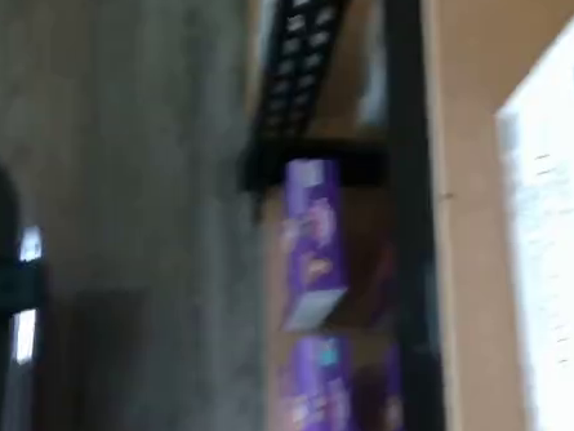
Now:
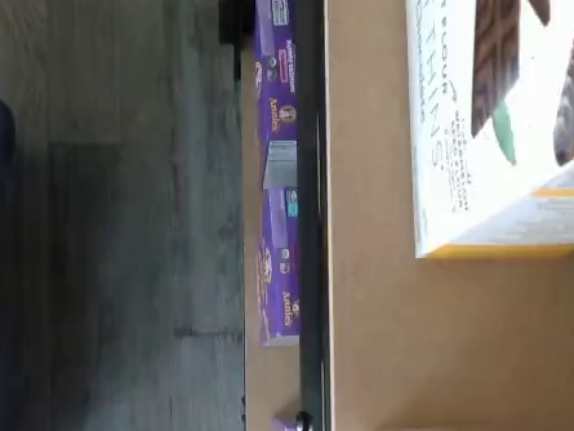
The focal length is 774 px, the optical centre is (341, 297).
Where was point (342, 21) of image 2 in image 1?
[454, 247]
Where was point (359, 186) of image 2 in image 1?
[478, 398]
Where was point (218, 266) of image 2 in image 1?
[237, 407]
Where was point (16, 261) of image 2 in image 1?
[37, 406]
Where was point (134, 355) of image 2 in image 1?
out of view
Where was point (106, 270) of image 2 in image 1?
[126, 413]
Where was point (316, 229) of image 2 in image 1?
[425, 428]
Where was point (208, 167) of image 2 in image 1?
[228, 309]
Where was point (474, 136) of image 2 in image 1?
out of view
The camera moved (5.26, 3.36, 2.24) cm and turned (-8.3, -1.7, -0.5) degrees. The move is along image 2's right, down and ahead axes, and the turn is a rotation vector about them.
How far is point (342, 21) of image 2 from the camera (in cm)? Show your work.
Match in image 1: (454, 247)
Lens distortion: small
Corrected for the turn = (454, 247) rotated by (8.3, 1.7, 0.5) degrees = (481, 133)
Disparity in x = 481 - 342 = 139 px
Pixels from centre = 481 - 341 = 140 px
Depth = (focal length · move right - pixels from centre · move ahead) / disparity = (774 · 5.26 - 140 · 2.24) / 139 = (4071.24 - 313.6) / 139 = 3757.64 / 139 = 27.0 cm
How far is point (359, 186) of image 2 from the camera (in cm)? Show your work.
Match in image 1: (478, 398)
Lens distortion: small
Corrected for the turn = (478, 398) rotated by (8.3, 1.7, 0.5) degrees = (500, 287)
Disparity in x = 500 - 359 = 141 px
Pixels from centre = 500 - 341 = 159 px
Depth = (focal length · move right - pixels from centre · move ahead) / disparity = (774 · 5.26 - 159 · 2.24) / 141 = (4071.24 - 356.16) / 141 = 3715.08 / 141 = 26.3 cm
